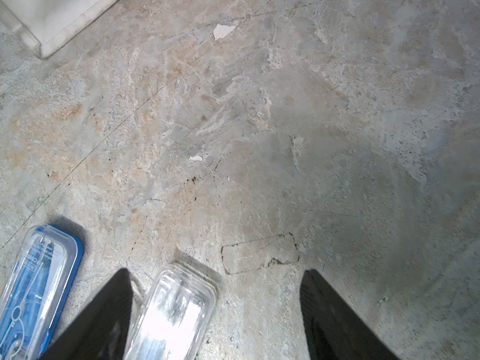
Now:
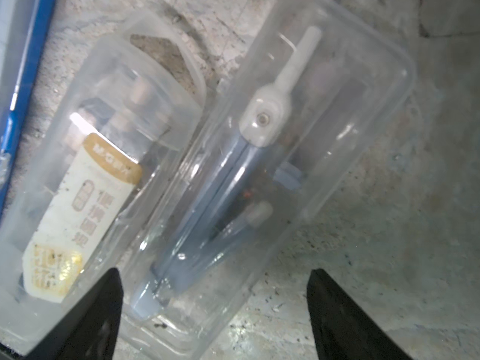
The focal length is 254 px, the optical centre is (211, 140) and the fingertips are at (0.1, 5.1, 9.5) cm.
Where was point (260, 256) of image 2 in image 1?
out of view
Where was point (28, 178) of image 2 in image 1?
out of view
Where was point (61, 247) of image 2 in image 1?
out of view
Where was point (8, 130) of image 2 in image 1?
[45, 340]
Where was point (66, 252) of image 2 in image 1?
out of view
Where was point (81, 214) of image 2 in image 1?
out of view
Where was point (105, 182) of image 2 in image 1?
out of view
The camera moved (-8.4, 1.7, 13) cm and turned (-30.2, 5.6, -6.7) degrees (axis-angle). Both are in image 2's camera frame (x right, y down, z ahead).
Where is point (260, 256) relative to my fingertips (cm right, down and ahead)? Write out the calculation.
In image 1: out of view, so can't triangulate
Estimated depth: about 10.8 cm
Right of the camera: about 2.1 cm
Down from the camera: about 4.6 cm
From the fingertips = (right, down, depth) - fingertips = (2.1, 4.6, 10.8) - (0.1, 5.1, 9.5) = (2.0, -0.5, 1.3) cm
Between the fingers? maybe
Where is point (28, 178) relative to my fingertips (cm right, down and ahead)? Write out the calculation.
In image 1: out of view, so can't triangulate
Estimated depth: about 10.4 cm
Right of the camera = (x - centre x) * depth / focal length = (28 - 211) * 10.4 / 254 = -7.5 cm
Down from the camera = (y - centre y) * depth / focal length = (178 - 140) * 10.4 / 254 = 1.6 cm
From the fingertips = (right, down, depth) - fingertips = (-7.5, 1.6, 10.4) - (0.1, 5.1, 9.5) = (-7.6, -3.5, 0.9) cm
Between the fingers? no
